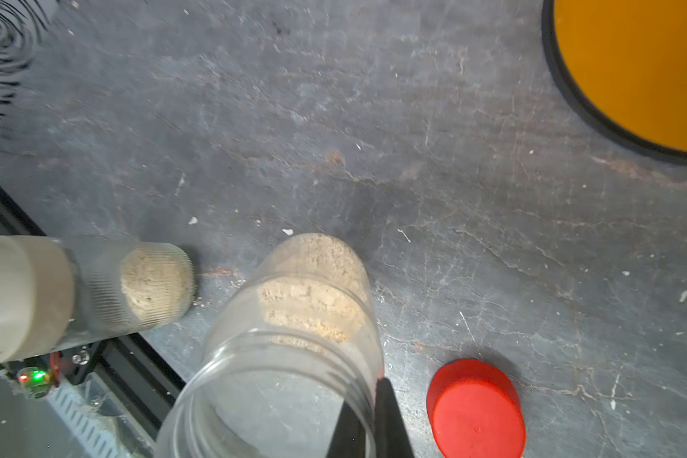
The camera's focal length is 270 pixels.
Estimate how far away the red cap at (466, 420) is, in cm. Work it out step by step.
Actual size ≈ 6.4 cm
Endpoints: (432, 430), (519, 407)
Apparent size = sqrt((519 - 432)^2 + (430 - 407)^2) = 90 px
Depth = focal length * actual size / apparent size = 270 * 6.4 / 90 = 19.2 cm
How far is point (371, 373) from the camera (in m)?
0.10
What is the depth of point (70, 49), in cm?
37.1
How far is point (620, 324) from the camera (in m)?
0.21
